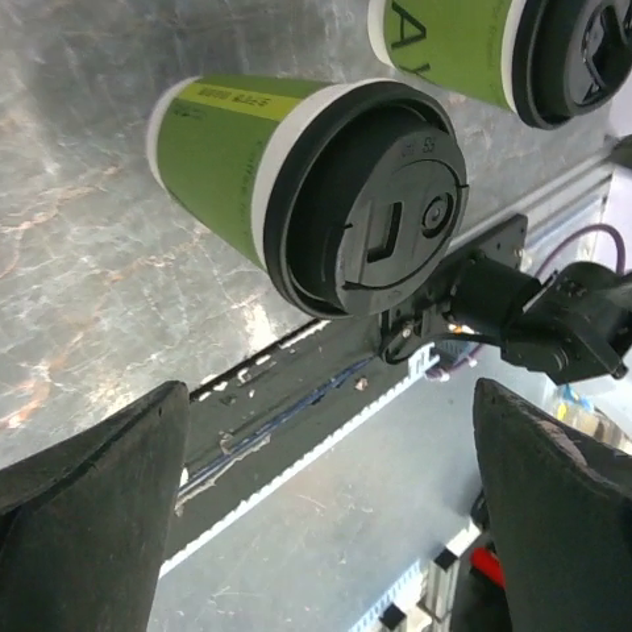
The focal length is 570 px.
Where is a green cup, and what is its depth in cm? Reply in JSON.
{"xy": [312, 167], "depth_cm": 18.0}
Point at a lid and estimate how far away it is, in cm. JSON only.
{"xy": [362, 223], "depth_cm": 18.5}
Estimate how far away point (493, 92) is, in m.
0.279
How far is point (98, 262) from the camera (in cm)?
26.5
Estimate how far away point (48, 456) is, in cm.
9.3
